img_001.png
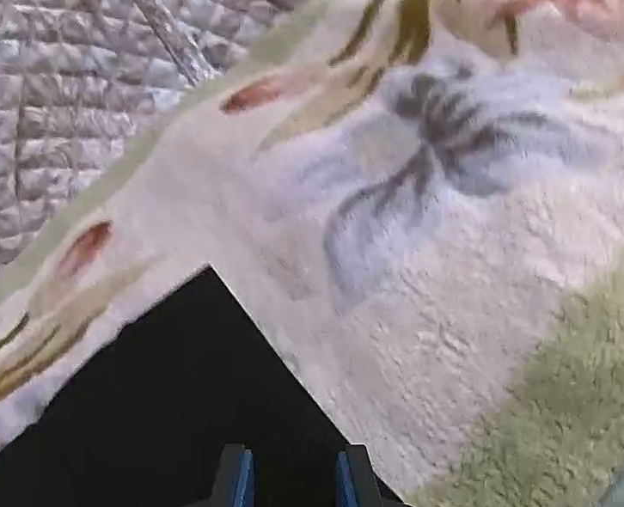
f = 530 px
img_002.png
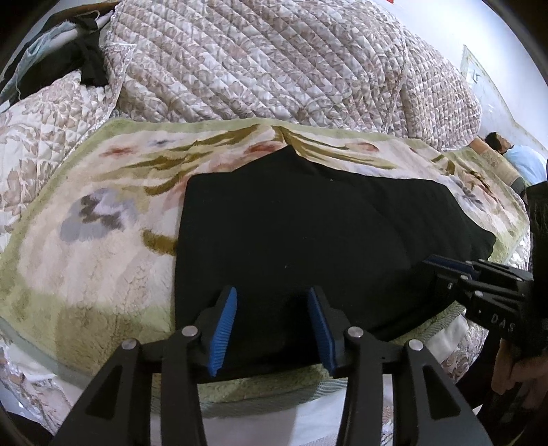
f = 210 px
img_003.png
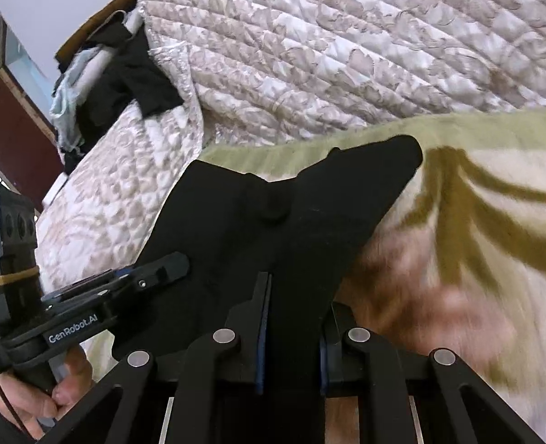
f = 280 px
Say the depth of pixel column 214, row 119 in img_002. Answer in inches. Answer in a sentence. Looking through the camera, pixel column 214, row 119 in img_002 is about 16.9 inches away.
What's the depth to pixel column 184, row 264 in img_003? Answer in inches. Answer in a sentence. The depth of pixel column 184, row 264 in img_003 is 7.2 inches.
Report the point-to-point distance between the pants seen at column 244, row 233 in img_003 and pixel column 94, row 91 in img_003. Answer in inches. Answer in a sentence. The pants seen at column 244, row 233 in img_003 and pixel column 94, row 91 in img_003 are 19.9 inches apart.
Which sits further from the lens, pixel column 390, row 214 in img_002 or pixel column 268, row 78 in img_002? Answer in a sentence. Of the two, pixel column 268, row 78 in img_002 and pixel column 390, row 214 in img_002, the farther is pixel column 268, row 78 in img_002.
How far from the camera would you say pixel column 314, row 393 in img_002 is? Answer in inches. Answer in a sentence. The range from the camera to pixel column 314, row 393 in img_002 is 3.9 inches.
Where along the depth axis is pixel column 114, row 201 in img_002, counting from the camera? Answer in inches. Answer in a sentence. The distance from the camera to pixel column 114, row 201 in img_002 is 6.9 inches.
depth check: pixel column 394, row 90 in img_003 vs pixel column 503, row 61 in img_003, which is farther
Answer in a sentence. From the camera's viewpoint, the farther of pixel column 394, row 90 in img_003 and pixel column 503, row 61 in img_003 is pixel column 394, row 90 in img_003.
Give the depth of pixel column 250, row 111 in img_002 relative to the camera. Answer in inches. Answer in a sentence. Pixel column 250, row 111 in img_002 appears at a camera distance of 17.1 inches.
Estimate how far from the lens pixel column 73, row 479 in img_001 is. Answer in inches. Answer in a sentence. The camera sees pixel column 73, row 479 in img_001 at a depth of 8.0 inches.
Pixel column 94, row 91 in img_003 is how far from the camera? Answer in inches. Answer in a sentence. The distance from the camera to pixel column 94, row 91 in img_003 comes out to 17.4 inches.
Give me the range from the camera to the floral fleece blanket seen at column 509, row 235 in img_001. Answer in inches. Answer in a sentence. The photo places the floral fleece blanket seen at column 509, row 235 in img_001 at a depth of 7.8 inches.
